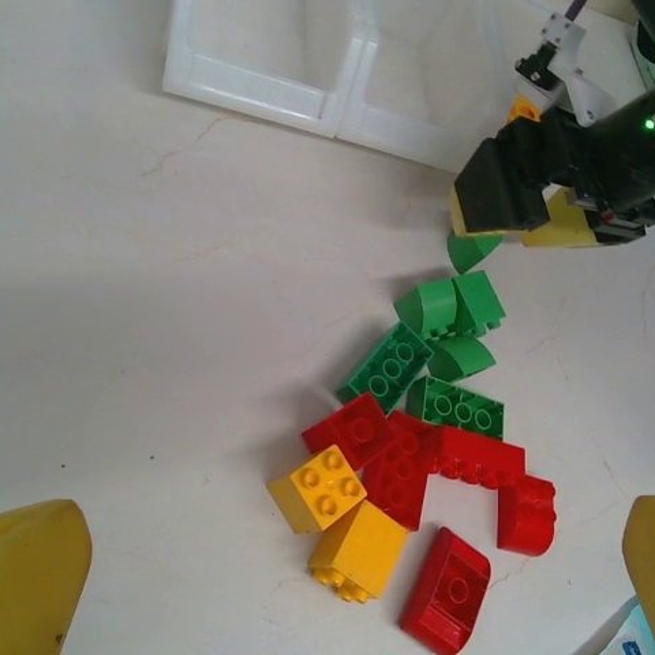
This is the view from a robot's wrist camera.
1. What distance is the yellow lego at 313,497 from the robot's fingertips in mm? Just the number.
177
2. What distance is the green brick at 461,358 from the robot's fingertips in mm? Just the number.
270
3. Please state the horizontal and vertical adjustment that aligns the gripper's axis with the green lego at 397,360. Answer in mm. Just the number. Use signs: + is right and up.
29, -92
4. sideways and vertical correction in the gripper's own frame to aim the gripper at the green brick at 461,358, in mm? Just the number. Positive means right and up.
73, -99
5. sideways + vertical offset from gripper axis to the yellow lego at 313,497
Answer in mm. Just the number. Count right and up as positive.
-19, -117
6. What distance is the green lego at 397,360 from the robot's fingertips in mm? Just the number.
243
